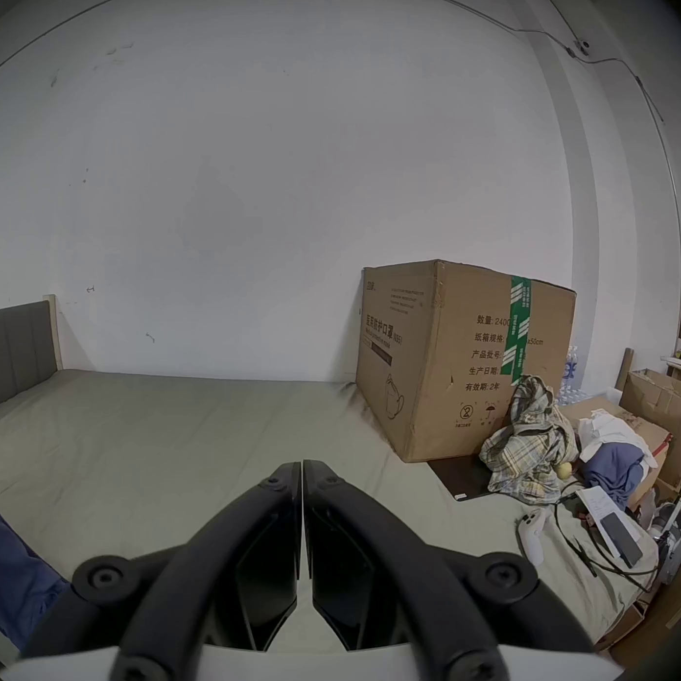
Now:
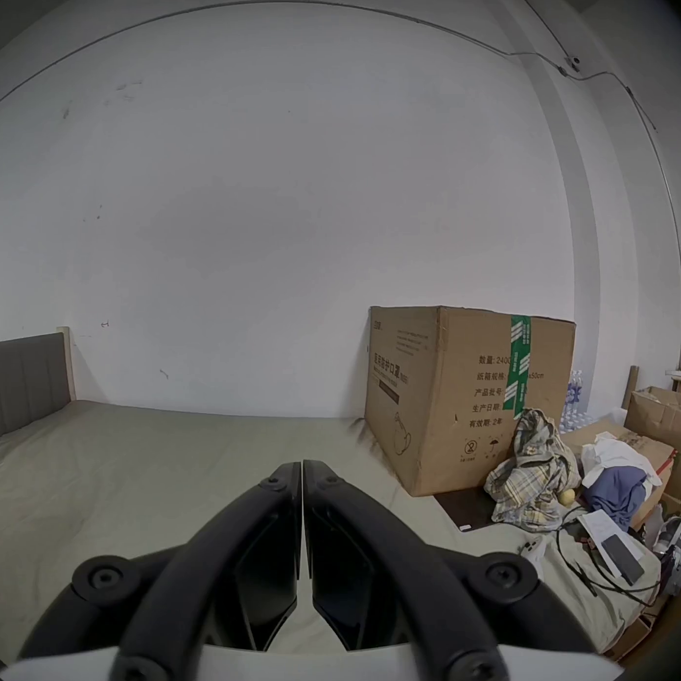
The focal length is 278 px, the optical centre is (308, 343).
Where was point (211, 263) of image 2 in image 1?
[198, 222]
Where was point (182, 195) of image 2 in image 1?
[170, 155]
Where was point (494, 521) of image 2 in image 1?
[490, 490]
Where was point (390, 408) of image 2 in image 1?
[382, 370]
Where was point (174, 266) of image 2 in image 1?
[160, 226]
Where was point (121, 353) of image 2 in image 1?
[107, 319]
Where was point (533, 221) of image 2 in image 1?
[533, 192]
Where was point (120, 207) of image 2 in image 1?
[106, 170]
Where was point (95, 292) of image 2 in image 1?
[80, 257]
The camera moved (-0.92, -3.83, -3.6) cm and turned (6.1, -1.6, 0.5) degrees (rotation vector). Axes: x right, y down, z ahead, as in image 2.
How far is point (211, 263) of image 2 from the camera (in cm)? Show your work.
Match in image 1: (198, 222)
Lens distortion: too large to triangulate
Depth ≈ 112.3 cm
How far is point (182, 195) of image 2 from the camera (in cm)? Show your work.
Match in image 1: (170, 155)
Lens distortion: too large to triangulate
Depth ≈ 107.4 cm
